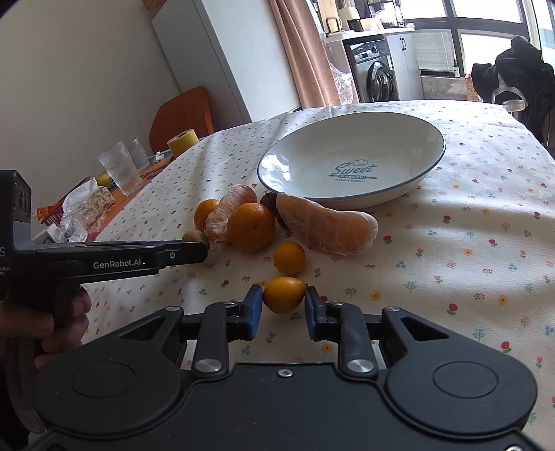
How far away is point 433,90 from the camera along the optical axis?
208.5cm

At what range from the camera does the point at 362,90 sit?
1486 millimetres

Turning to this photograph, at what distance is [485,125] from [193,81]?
1292 millimetres

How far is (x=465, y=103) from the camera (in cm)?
36.0

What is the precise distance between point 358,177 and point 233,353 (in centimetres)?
20.7

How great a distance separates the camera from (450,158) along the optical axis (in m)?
0.243

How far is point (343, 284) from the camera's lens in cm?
17.3

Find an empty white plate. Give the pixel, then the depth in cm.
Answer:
(359,153), 29.9 cm

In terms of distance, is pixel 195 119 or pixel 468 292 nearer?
pixel 468 292

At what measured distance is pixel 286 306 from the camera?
5.16 inches

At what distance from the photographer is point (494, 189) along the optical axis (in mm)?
185

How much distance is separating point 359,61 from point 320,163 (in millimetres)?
1558

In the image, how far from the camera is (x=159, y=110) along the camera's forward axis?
1.211 metres

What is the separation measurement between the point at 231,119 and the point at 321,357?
1169 mm

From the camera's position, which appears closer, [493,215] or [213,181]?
[493,215]

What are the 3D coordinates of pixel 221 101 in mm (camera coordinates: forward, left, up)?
(1077, 297, 594)

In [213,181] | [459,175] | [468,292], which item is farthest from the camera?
[213,181]

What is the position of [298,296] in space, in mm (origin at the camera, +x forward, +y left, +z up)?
(133, -7, -35)

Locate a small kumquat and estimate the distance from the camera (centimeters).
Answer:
(284, 294), 13.1 centimeters
